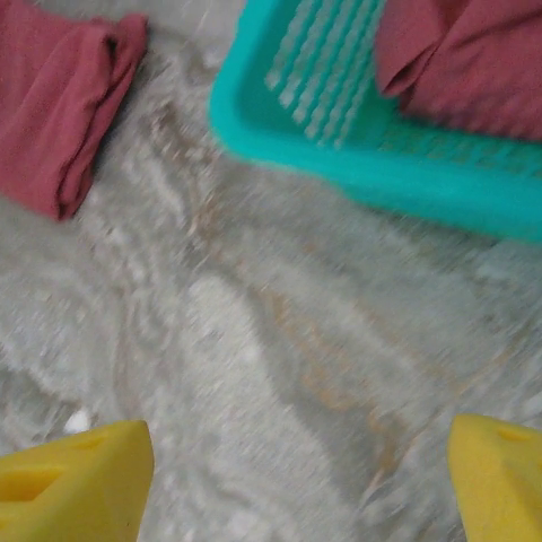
Given the gripper's current pointing direction, how far ahead of the fingertips is the cloth located at <38, 79>?
1) 48 cm
2) 16 cm
3) 33 cm
4) 23 cm
Answer: 3) 33 cm
What is the two-direction offset between the gripper axis and the cloth located at <38, 79>?
1) right: 21 cm, up: 6 cm
2) right: 21 cm, down: 6 cm
3) left: 21 cm, down: 6 cm
4) left: 21 cm, up: 6 cm
Answer: 4) left: 21 cm, up: 6 cm
